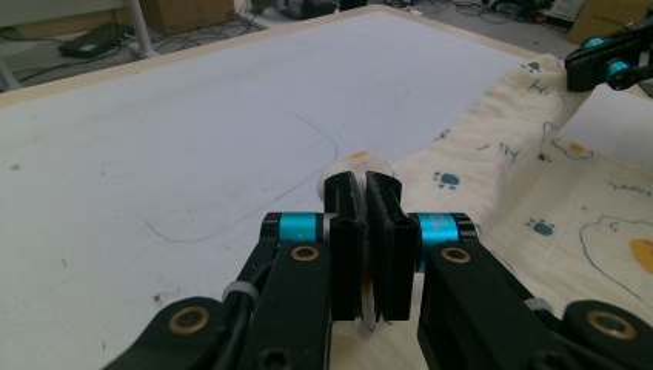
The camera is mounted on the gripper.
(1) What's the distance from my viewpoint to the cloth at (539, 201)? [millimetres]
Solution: 234 mm.
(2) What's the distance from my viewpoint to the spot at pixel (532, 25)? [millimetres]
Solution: 2758 mm.
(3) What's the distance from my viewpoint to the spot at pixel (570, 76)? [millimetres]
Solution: 239 mm.
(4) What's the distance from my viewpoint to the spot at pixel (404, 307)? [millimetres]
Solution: 81 mm.
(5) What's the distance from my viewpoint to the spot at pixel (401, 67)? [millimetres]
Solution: 386 mm.
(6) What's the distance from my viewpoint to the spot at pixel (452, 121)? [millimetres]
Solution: 305 mm.
